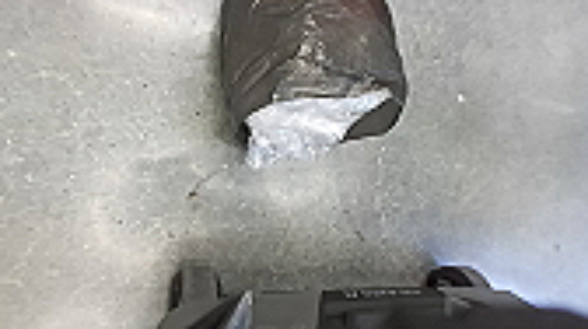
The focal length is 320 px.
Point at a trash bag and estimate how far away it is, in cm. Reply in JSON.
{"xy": [316, 82], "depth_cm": 40.2}
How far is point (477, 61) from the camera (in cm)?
85.2
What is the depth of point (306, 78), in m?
0.40
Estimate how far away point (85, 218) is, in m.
0.53
